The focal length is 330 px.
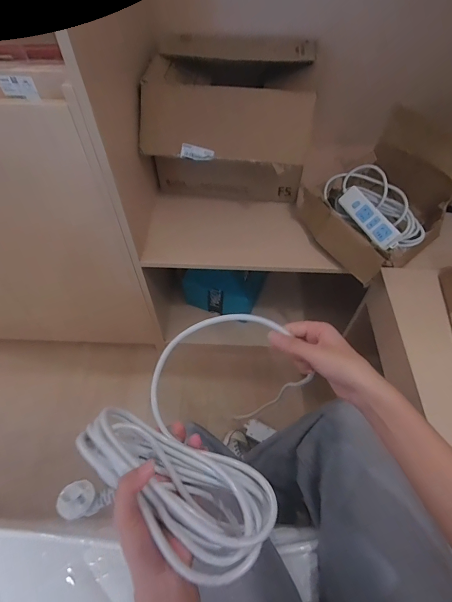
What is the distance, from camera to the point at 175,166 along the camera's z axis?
2.953ft

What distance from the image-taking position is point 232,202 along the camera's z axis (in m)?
0.942

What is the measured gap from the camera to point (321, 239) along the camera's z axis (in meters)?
0.827

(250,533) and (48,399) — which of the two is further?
(48,399)

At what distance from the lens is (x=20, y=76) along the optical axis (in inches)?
20.83

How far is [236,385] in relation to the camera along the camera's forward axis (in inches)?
41.87

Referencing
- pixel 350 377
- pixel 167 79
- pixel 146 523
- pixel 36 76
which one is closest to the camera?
pixel 146 523

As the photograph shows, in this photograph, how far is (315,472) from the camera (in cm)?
55.1

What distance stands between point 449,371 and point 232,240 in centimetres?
57.3

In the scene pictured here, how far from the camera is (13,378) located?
112.3cm

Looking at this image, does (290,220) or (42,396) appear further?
(42,396)

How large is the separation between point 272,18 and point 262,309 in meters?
0.892

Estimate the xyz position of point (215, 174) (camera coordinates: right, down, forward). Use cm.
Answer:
(-2.9, -33.7, 89.2)

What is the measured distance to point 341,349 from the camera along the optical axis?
370 millimetres

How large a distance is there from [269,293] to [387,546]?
84.9 cm

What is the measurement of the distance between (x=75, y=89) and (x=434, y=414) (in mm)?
803

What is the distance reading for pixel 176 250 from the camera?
869mm

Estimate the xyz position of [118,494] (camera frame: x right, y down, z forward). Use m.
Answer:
(-0.097, 0.176, 0.304)

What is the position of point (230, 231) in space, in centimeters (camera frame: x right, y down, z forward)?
(1.1, -19.1, 91.4)

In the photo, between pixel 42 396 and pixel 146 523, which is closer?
pixel 146 523

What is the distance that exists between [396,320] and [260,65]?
2.228ft

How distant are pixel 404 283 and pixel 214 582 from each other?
2.267 ft

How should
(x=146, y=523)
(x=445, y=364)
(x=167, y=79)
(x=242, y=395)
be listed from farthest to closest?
(x=242, y=395), (x=167, y=79), (x=445, y=364), (x=146, y=523)
